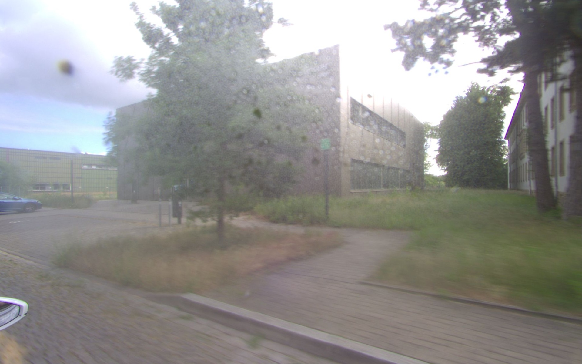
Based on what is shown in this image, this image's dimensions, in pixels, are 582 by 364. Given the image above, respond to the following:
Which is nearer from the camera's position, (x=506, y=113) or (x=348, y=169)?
(x=348, y=169)

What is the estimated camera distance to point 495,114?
137 ft

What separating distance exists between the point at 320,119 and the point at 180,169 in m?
3.70

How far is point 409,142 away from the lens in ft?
117

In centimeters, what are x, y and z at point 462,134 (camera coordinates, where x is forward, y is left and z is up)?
(4274, -2455, 731)

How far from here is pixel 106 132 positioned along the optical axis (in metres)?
5.88

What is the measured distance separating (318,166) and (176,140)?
13.4 m

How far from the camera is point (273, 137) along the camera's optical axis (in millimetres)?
5637

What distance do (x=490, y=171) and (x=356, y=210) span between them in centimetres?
3996

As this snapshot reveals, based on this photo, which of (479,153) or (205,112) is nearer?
(205,112)

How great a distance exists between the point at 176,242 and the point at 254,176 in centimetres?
253

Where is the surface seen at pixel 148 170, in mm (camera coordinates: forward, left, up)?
(6078, 2909, 339)

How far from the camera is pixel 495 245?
5.24 meters

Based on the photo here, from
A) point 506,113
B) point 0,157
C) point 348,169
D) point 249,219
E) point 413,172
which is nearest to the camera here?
point 249,219

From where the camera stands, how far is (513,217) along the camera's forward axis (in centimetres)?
1036

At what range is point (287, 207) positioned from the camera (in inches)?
513

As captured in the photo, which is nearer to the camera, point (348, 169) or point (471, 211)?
point (471, 211)

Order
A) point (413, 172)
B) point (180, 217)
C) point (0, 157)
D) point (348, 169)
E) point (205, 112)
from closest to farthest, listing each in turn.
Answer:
point (205, 112) → point (180, 217) → point (348, 169) → point (413, 172) → point (0, 157)

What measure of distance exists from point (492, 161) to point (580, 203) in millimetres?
39212

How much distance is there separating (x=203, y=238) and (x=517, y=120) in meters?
55.6

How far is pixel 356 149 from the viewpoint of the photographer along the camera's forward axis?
21.0 m

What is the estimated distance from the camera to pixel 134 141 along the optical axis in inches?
283

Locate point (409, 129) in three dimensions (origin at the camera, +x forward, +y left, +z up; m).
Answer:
(35.66, -14.18, 6.68)
